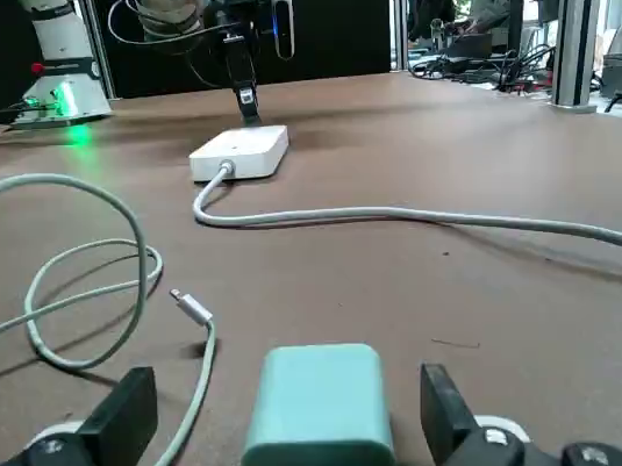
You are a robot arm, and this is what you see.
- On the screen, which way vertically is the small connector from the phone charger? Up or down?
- Up
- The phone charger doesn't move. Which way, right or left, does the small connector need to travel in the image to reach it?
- Right
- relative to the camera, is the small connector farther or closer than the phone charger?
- Farther
